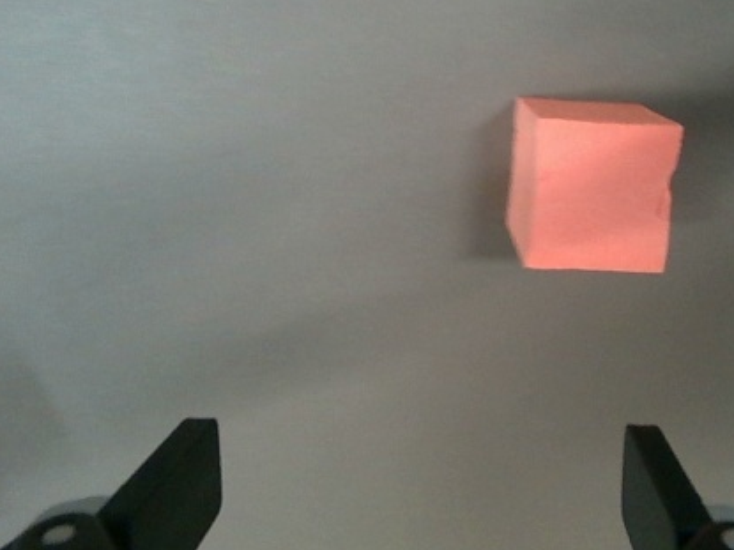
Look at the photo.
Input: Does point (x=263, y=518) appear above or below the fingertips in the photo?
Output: below
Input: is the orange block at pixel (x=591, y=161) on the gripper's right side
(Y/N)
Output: Y
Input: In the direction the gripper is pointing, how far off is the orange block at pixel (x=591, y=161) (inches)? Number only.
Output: 4.4
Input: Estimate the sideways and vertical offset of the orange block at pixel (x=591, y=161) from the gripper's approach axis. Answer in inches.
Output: right: 2.4 / up: 2.7
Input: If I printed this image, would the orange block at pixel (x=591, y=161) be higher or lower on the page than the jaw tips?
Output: higher
